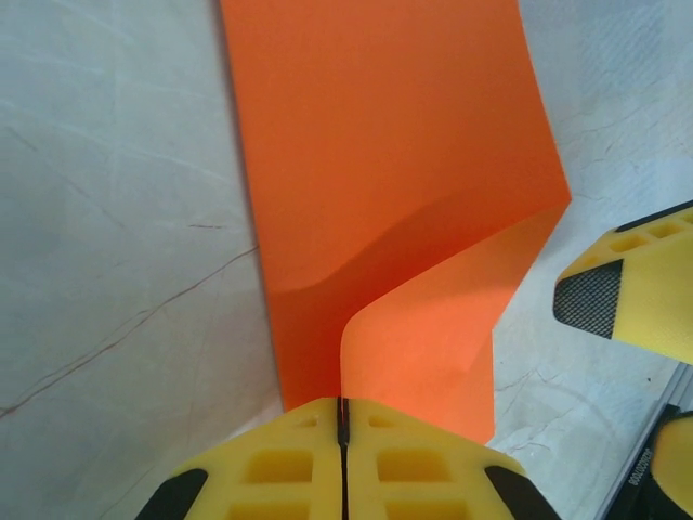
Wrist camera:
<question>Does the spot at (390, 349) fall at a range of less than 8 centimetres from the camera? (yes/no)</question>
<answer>No</answer>
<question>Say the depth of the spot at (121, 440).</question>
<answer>About 8 centimetres</answer>
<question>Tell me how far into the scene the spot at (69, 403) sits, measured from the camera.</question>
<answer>About 7 centimetres</answer>
